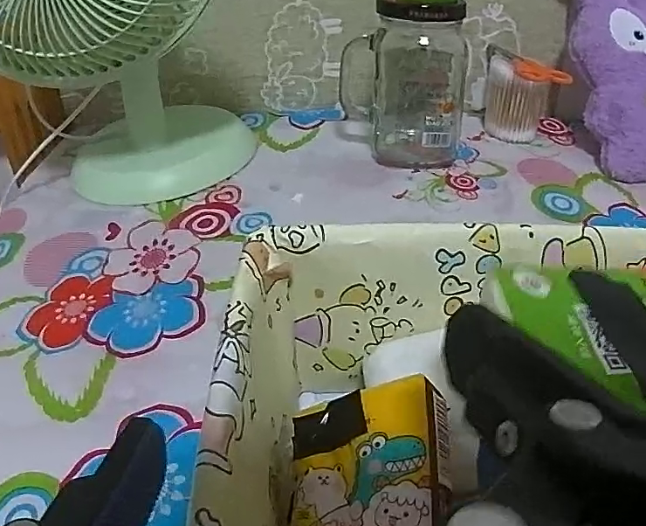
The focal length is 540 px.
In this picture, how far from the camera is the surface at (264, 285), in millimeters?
Estimated at 186mm.
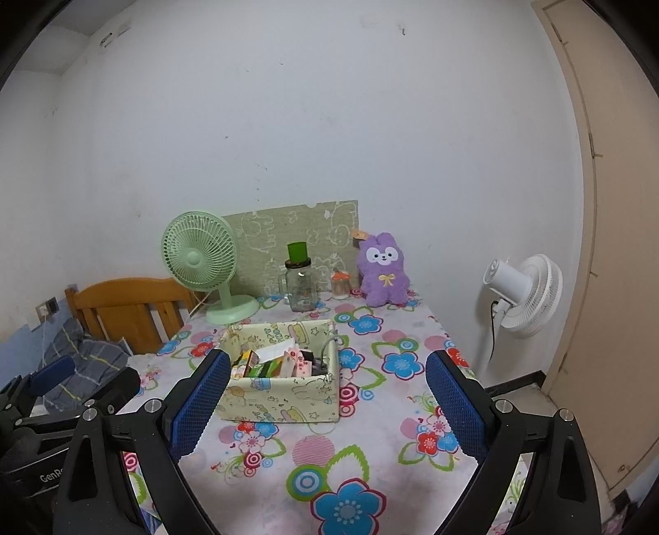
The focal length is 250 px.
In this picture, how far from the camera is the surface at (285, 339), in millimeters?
Estimated at 447mm.
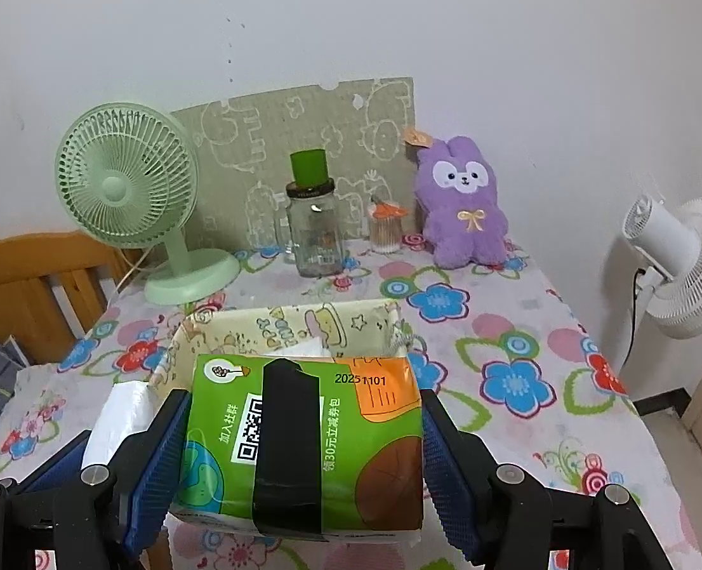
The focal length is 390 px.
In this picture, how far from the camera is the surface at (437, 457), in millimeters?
Estimated at 91mm.
